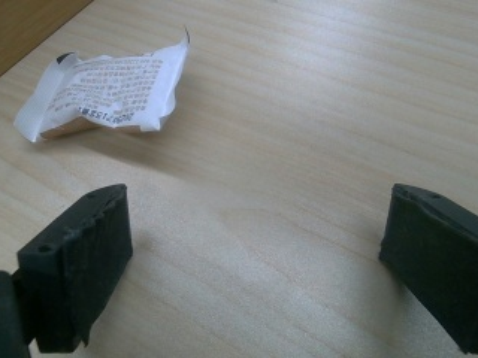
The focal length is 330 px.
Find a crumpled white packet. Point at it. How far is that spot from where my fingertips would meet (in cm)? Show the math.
Where the fingertips would meet: at (252, 197), depth ≈ 11.2 cm
Crumpled white packet: at (105, 93), depth ≈ 11.6 cm
Forward = object depth - fingertip depth = 11.6 - 11.2 = 0.4 cm
Right of the fingertips ≈ -5.2 cm
Down from the fingertips ≈ -3.7 cm
Distance = √(forward² + right² + down²) = √(0.4² + (-5.2)² + (-3.7)²) = 6.4 cm
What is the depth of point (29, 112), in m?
0.119
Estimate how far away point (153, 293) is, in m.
0.099
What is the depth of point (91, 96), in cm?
11.5
